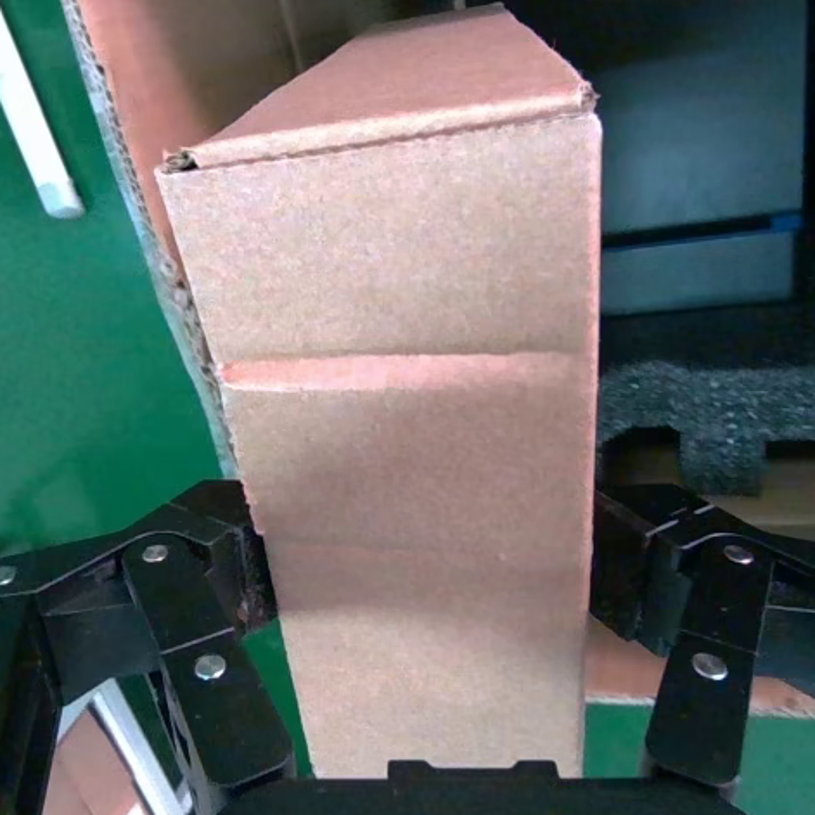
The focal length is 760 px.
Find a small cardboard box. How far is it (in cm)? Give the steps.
Location: (407, 431)
Opposite edges: (220, 396), (597, 393)
Span in pixels = √((597 − 220)² + (396 − 393)²) = 377 px
Real span ≈ 5.7 cm
Depth = focal length × real span ÷ span in pixels = 760 × 5.7 ÷ 377 = 11.5 cm
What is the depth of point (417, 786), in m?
0.07
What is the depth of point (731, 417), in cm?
38.3
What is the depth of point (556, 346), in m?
0.10
